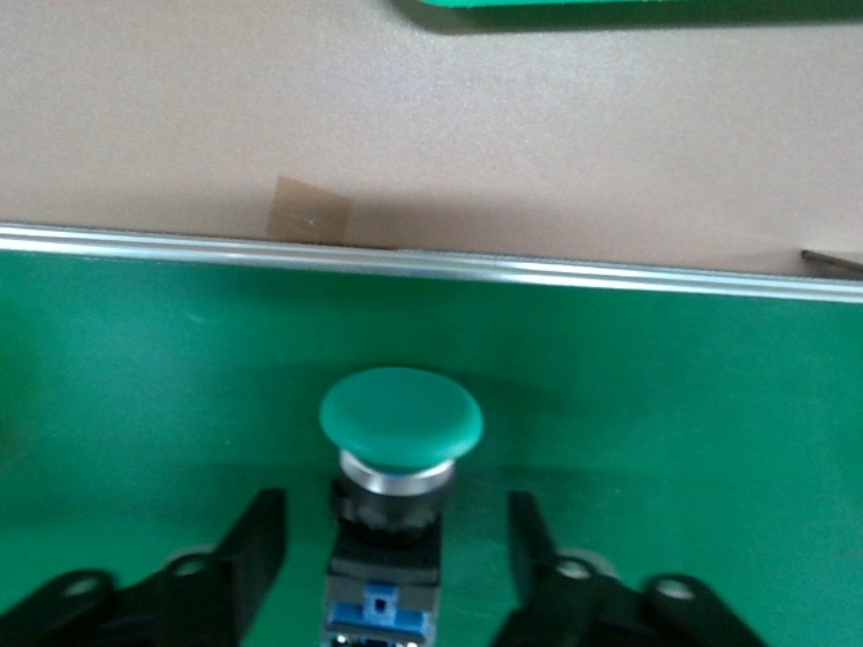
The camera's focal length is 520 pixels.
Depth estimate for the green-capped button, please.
Estimated at 5.1 inches.
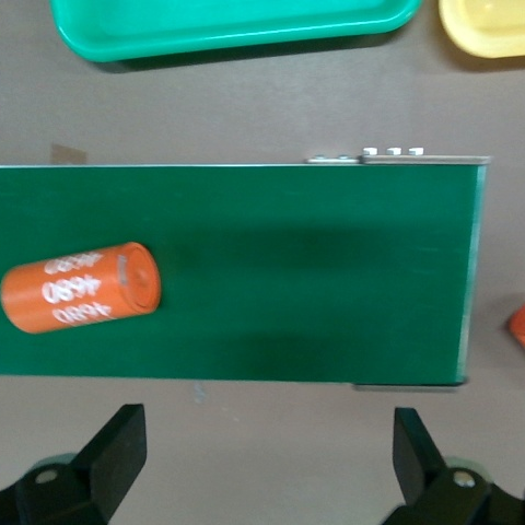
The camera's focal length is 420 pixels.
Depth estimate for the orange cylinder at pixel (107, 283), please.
Estimated at 9.8 inches.
